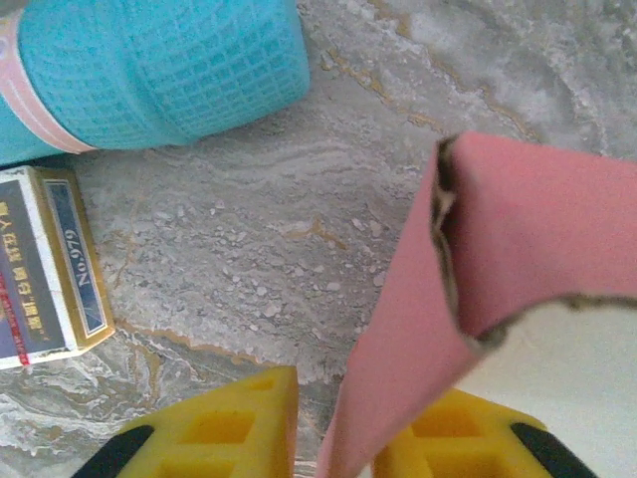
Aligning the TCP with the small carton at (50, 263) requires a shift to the left.
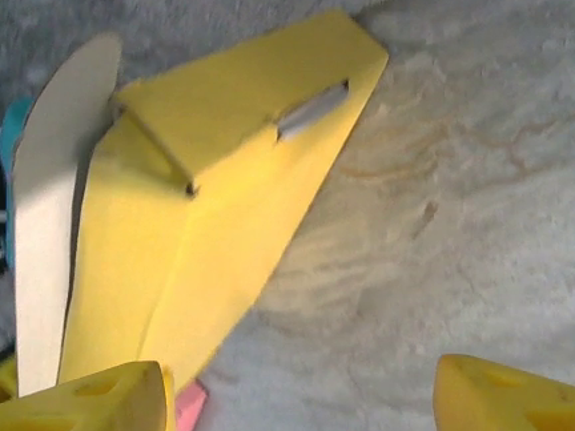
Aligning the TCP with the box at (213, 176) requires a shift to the left.
